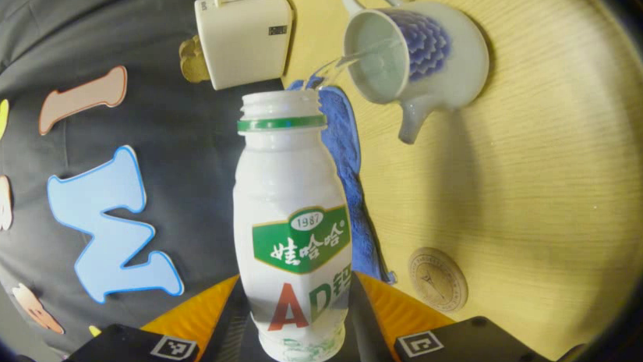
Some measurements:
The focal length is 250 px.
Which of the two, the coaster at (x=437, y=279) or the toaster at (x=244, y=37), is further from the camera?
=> toaster
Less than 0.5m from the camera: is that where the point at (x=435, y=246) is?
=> yep
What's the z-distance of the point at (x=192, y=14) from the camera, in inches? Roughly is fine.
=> 17
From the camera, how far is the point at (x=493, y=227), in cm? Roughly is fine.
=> 18
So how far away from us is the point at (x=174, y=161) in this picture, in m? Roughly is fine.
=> 0.42
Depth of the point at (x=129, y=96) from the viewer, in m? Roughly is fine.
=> 0.39
